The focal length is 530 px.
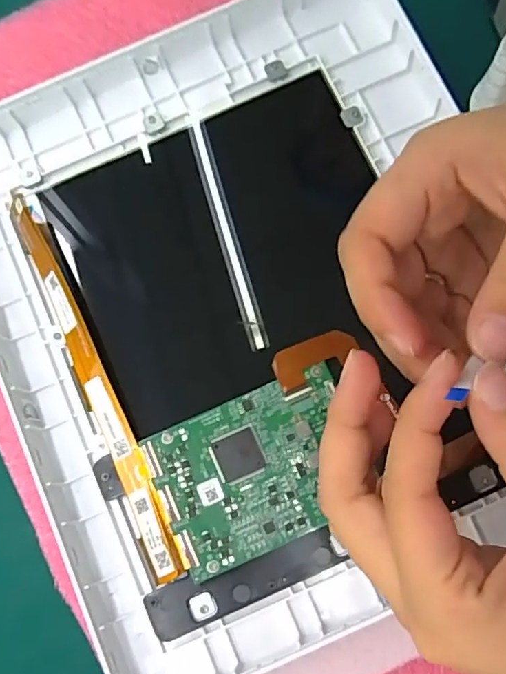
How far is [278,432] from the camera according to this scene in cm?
24.2

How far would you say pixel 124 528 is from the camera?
24.6cm

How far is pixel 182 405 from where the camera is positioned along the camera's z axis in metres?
1.23

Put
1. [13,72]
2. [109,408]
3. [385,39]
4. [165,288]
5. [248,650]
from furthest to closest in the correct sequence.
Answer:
1. [165,288]
2. [13,72]
3. [385,39]
4. [109,408]
5. [248,650]

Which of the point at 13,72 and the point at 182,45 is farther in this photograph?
the point at 13,72

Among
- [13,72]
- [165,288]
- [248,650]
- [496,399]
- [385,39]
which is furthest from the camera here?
[165,288]

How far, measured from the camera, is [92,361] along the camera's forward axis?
0.853 ft

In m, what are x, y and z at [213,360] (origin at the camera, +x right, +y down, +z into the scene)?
(-0.088, 0.070, 1.279)

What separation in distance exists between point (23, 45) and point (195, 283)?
0.91 metres

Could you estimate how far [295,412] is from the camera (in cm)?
24.4

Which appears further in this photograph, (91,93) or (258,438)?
(91,93)

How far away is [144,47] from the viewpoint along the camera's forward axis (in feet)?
1.01

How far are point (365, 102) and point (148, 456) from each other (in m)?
0.21

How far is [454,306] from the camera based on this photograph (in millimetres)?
204

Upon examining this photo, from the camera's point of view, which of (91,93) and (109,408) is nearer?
(109,408)

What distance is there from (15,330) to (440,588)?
23.7 centimetres

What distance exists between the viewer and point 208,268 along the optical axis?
1259 millimetres

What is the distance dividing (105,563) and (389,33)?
0.30 meters

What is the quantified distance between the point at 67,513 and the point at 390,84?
0.890 ft

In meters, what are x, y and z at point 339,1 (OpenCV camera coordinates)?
(0.049, -0.175, 0.318)

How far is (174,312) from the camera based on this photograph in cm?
124.1

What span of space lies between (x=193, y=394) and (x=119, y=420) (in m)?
1.00

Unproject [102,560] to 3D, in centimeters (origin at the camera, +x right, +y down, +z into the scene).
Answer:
(-7.0, 10.7, 24.3)
